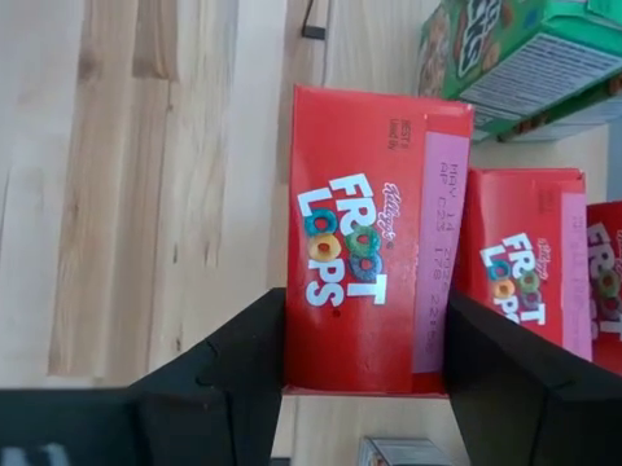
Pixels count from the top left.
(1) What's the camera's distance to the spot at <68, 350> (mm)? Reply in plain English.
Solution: From the lens, the spot at <68, 350> is about 349 mm away.
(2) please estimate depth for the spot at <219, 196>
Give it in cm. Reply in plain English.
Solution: The estimated depth of the spot at <219, 196> from the camera is 38.0 cm.
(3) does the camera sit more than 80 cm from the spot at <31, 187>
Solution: No.
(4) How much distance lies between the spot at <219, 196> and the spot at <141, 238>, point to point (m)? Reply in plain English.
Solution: From the spot at <219, 196> to the spot at <141, 238> it is 0.077 m.
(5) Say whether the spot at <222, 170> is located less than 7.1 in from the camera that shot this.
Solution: No.
